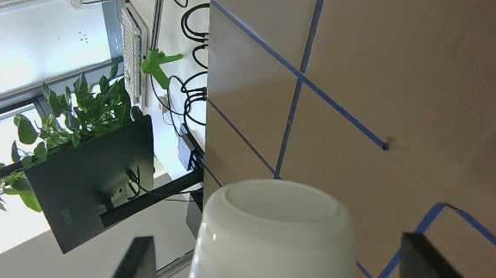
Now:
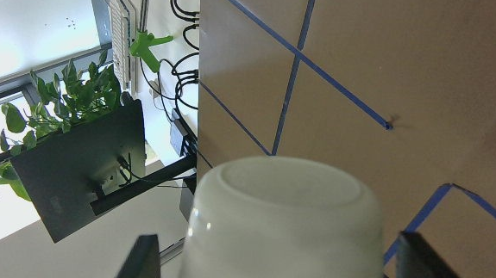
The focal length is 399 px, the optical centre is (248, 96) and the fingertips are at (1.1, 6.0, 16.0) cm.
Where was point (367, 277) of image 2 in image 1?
out of view
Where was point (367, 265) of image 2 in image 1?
[343, 270]
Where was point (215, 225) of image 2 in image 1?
[220, 236]
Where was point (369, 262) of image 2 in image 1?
[345, 267]
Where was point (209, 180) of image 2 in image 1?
[215, 199]
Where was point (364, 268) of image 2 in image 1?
[340, 272]
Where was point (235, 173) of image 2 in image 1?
[236, 193]
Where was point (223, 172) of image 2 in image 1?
[227, 192]
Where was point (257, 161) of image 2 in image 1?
[256, 183]
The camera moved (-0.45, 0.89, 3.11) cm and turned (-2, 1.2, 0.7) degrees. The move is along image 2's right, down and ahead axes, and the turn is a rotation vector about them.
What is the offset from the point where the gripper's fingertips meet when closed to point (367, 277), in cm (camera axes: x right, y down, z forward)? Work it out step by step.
In image 1: out of view, so can't triangulate
Depth by eye ≈ 14.7 cm
Right of the camera = (x - centre x) × depth / focal length = (367 - 248) × 14.7 / 399 = 4.4 cm
Down from the camera = (y - centre y) × depth / focal length = (277 - 96) × 14.7 / 399 = 6.7 cm
From the fingertips = (right, down, depth) - fingertips = (4.4, 6.7, 14.7) - (1.1, 6.0, 16.0) = (3.3, 0.7, -1.3) cm
Between the fingers? maybe
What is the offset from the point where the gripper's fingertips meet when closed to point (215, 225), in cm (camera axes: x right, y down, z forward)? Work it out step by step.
In image 1: (220, 236)
Lens distortion: small
Without the rotation = (220, 236) rotated by (2, -1.2, -0.7) degrees = (214, 221)
Shift in y = 221 - 225 = -4 px, too small to triangulate
Depth by eye ≈ 13.2 cm
Right of the camera = (x - centre x) × depth / focal length = (215 - 248) × 13.2 / 399 = -1.1 cm
Down from the camera = (y - centre y) × depth / focal length = (225 - 96) × 13.2 / 399 = 4.3 cm
From the fingertips = (right, down, depth) - fingertips = (-1.1, 4.3, 13.2) - (1.1, 6.0, 16.0) = (-2.2, -1.7, -2.8) cm
Between the fingers? no
